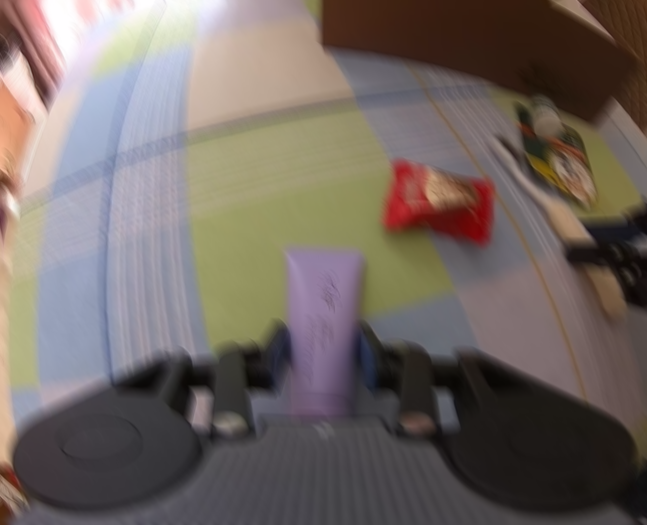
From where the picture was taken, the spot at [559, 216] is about 19.5 cm away.
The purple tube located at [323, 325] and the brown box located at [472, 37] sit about 28.9 cm from each other.
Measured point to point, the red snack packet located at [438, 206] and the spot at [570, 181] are 16.6 cm apart.
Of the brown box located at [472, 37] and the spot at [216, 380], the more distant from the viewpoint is the brown box located at [472, 37].
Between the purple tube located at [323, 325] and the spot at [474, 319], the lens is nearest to the purple tube located at [323, 325].
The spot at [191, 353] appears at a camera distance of 16.8 cm.
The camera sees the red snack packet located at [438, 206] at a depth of 17.9 cm.
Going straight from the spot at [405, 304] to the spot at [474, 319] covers 4.4 cm.
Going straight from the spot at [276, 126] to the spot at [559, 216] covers 23.4 cm.
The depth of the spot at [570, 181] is 21.8 cm.
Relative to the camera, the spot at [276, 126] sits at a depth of 23.6 cm.
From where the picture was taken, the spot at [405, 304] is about 18.1 cm away.
